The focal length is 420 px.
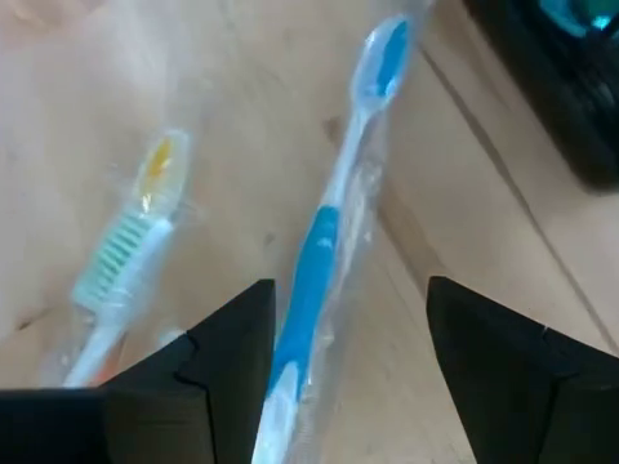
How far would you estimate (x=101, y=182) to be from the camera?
0.467 ft

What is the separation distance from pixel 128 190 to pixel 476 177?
11.6 cm

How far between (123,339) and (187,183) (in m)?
0.054

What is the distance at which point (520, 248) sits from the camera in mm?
133

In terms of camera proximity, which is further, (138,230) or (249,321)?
(138,230)

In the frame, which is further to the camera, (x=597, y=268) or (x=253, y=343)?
(x=597, y=268)

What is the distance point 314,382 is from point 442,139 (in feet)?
0.293

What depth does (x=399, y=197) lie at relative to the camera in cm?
13.7

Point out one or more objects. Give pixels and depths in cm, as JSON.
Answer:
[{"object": "green-and-yellow wrapped toothbrush", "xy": [124, 257], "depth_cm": 13.7}, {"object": "wrapped blue toothbrush", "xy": [323, 257], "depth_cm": 12.8}]

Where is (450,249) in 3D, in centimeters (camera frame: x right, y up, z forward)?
(4.6, -0.6, 13.4)

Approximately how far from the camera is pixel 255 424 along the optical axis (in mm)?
88

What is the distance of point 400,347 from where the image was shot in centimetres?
13.1

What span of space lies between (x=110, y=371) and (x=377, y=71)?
130 millimetres

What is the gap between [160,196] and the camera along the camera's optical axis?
5.52 inches

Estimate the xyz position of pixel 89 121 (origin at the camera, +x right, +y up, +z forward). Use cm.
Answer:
(-7.6, 3.8, 14.6)

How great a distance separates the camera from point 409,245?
0.135m

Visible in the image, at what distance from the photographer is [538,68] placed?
0.427ft

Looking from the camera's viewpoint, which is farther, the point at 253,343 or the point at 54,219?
the point at 54,219
